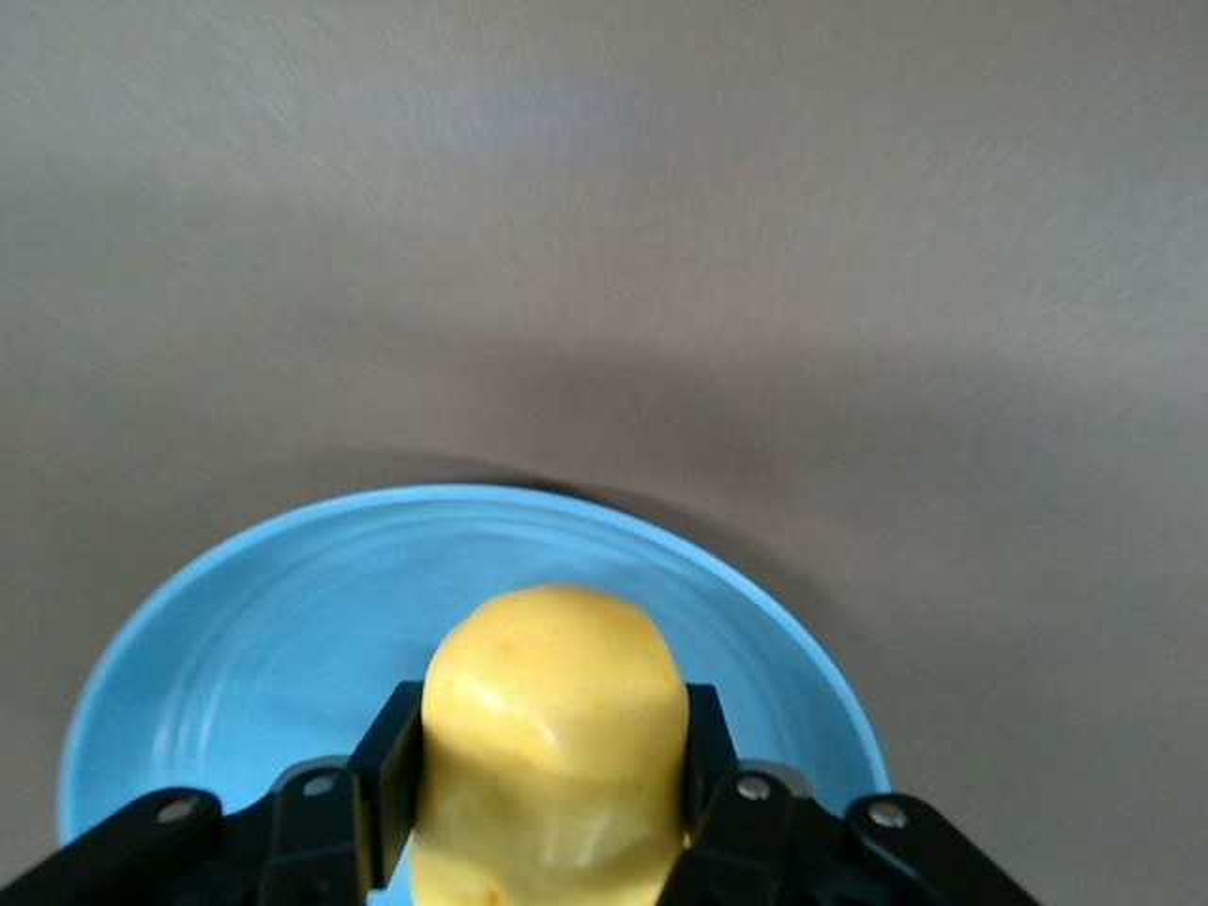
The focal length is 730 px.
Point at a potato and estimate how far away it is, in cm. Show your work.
Position in the image: (552, 757)
Edges: (425, 745), (686, 745)
Span in pixels = 686 - 425 = 261 px
Real span: about 4.9 cm
Depth = focal length * real span / span in pixels = 730 * 4.9 / 261 = 13.7 cm
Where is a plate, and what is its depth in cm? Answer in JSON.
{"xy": [248, 644], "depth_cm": 17.4}
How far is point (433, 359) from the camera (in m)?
0.166
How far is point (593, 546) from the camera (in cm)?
16.7
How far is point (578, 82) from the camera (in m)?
0.151
